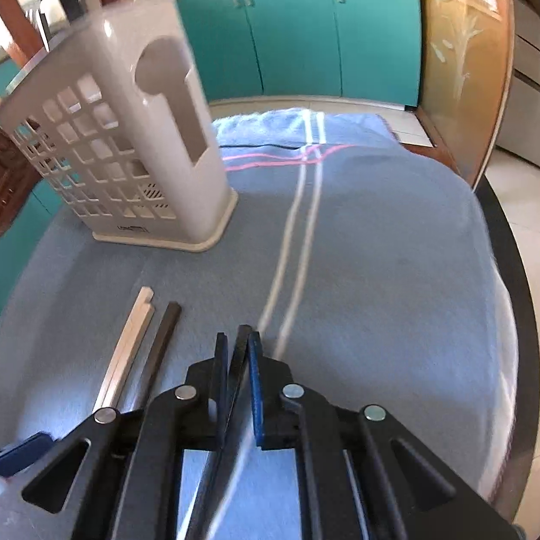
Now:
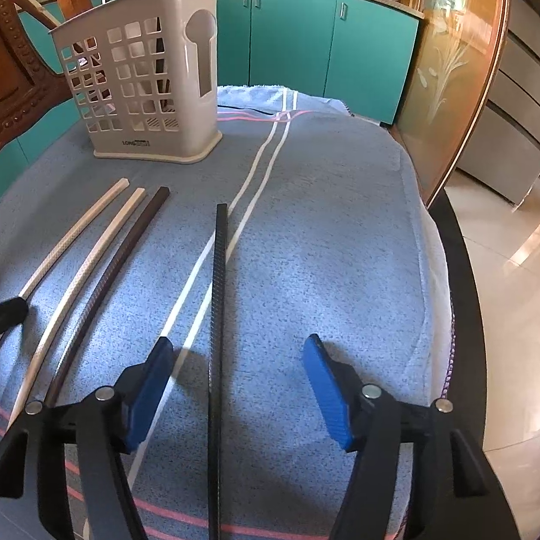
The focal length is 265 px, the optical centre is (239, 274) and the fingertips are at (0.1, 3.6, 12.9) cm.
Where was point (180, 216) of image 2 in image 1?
[198, 349]
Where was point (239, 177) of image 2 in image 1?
[266, 276]
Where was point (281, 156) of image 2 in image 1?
[318, 231]
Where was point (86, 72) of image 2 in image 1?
[45, 156]
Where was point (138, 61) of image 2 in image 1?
[92, 139]
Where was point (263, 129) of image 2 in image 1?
[289, 179]
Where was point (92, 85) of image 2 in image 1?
[57, 169]
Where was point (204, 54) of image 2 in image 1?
[181, 102]
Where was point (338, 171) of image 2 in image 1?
[395, 251]
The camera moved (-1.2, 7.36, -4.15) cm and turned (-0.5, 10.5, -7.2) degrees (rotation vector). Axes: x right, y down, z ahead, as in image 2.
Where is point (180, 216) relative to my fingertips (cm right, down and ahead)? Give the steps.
In image 1: (198, 349)
Lens distortion: small
Without the rotation = (198, 349) rotated by (0.5, -10.5, 7.2) degrees = (137, 341)
Disparity in y = 341 - 216 = 125 px
Pixels from centre = 341 - 274 = 67 px
Depth = (focal length × move down - pixels from centre × move ahead) / disparity = (265 × 7.36 - 67 × (-4.15)) / 125 = (1950.4 - (-278.05)) / 125 = 2228.45 / 125 = 17.8 cm
Right of the camera ≈ -4.1 cm
Down from the camera ≈ -4.0 cm
Offset = (right, down, depth) - fingertips = (-4.1, -4.0, 17.8) - (0.1, 3.6, 12.9) = (-4.2, -7.6, 4.9) cm
Between the fingers? no
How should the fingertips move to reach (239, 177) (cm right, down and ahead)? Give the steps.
In image 1: (266, 276)
Lens distortion: small
Without the rotation = (266, 276) rotated by (0.5, -10.5, 7.2) degrees = (217, 274)
Disparity in y = 274 - 177 = 97 px
Pixels from centre = 274 - 274 = 0 px
Depth = (focal length × move down - pixels from centre × move ahead) / disparity = (265 × 7.36 - 0 × (-4.15)) / 97 = (1950.4 - 0) / 97 = 1950.4 / 97 = 20.1 cm
Right of the camera ≈ 0.0 cm
Down from the camera ≈ -7.7 cm
Offset = (right, down, depth) - fingertips = (0.0, -7.7, 20.1) - (0.1, 3.6, 12.9) = (-0.1, -11.3, 7.2) cm
Between the fingers? no
